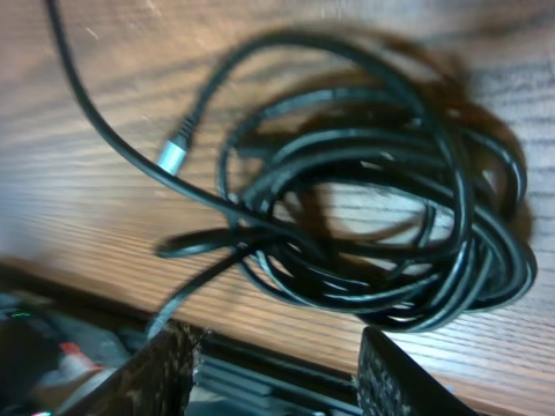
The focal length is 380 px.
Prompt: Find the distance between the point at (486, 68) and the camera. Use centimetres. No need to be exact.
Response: 11 cm

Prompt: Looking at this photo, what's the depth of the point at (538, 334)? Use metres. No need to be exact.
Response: 0.16 m

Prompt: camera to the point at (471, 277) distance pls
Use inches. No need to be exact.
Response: 5 in

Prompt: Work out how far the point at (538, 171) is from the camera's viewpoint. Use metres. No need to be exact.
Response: 0.12 m

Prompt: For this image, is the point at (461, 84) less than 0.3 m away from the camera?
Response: yes

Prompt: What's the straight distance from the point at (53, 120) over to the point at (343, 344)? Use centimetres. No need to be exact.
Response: 21 cm

